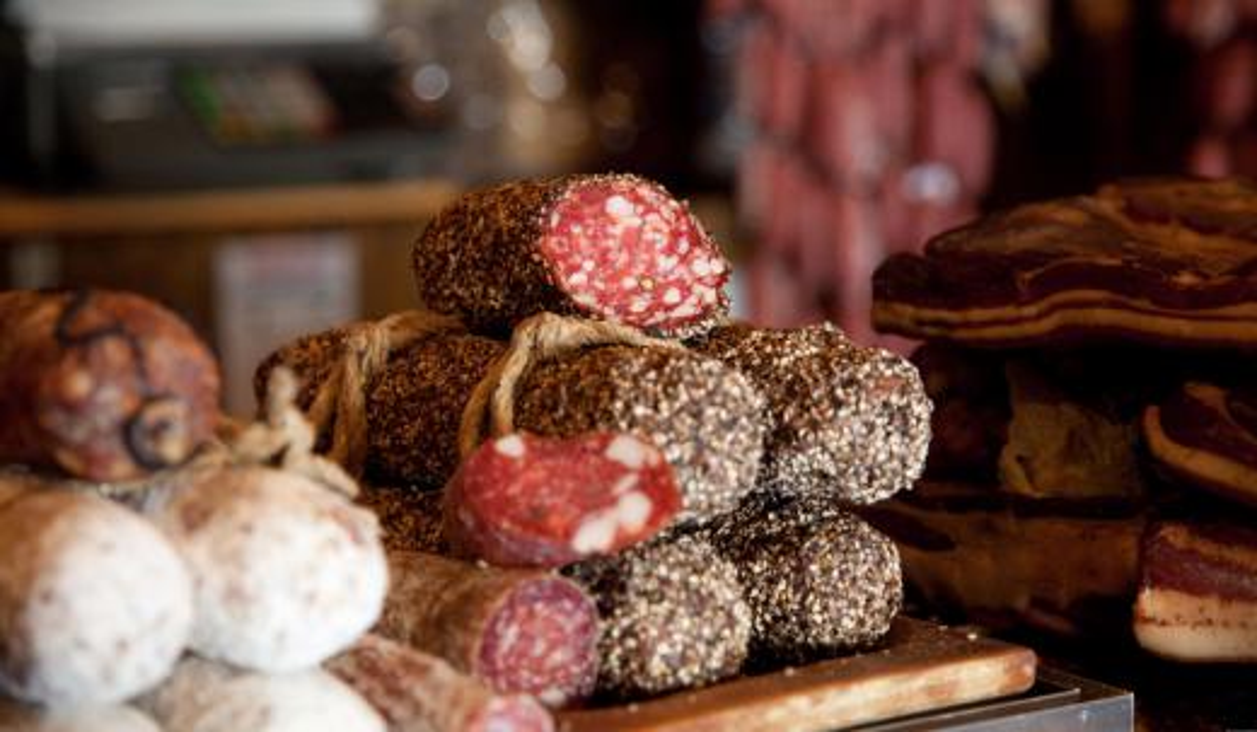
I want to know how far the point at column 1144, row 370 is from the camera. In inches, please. 54.6
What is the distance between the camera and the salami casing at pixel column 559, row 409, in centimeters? 112.3
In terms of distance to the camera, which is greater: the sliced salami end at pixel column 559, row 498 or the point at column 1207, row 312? point at column 1207, row 312
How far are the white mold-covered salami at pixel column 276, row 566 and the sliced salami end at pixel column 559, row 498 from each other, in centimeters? 12.5
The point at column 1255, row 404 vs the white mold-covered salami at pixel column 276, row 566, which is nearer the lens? white mold-covered salami at pixel column 276, row 566
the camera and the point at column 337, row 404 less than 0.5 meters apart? no
